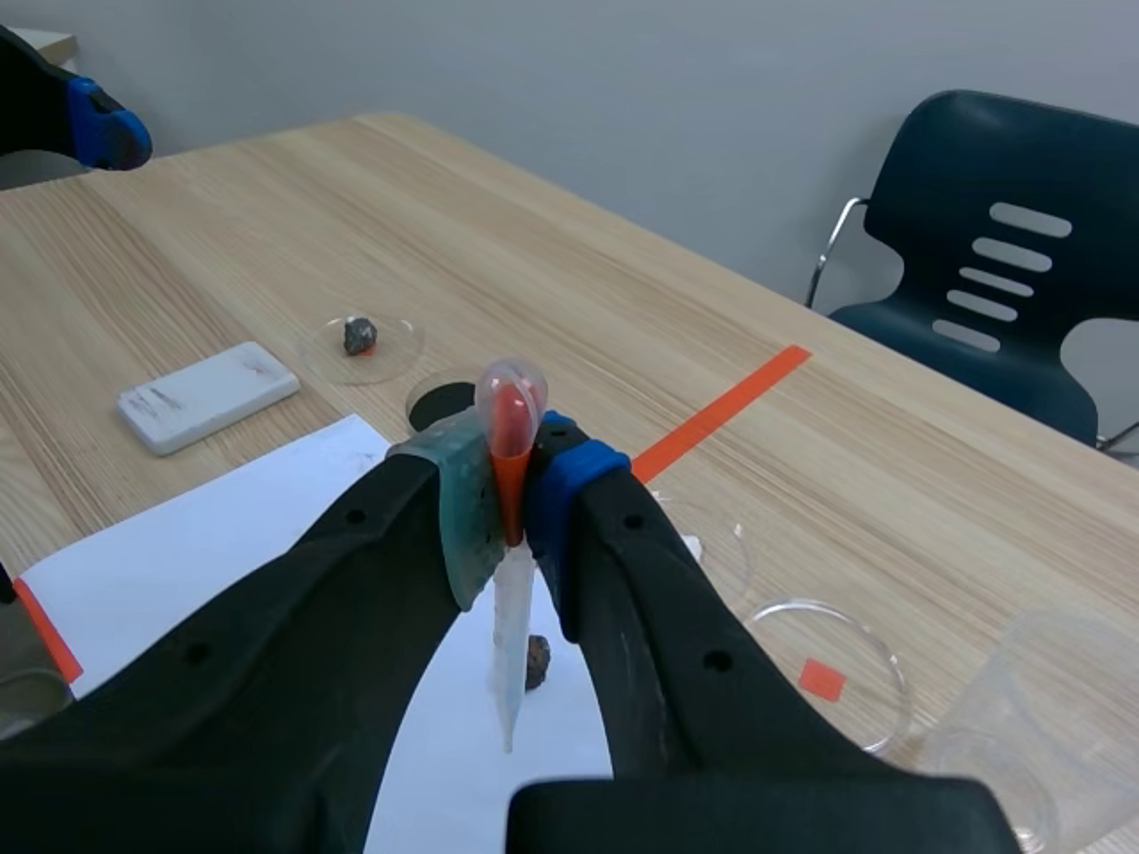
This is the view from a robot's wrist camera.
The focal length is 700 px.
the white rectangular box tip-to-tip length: 10.0 cm
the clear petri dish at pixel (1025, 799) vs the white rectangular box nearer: The clear petri dish
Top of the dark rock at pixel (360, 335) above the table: 2.0 cm
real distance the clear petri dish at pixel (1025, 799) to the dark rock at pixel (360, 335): 47.5 cm
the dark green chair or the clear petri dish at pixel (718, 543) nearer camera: The clear petri dish
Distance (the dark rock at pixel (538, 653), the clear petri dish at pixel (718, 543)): 14.0 cm
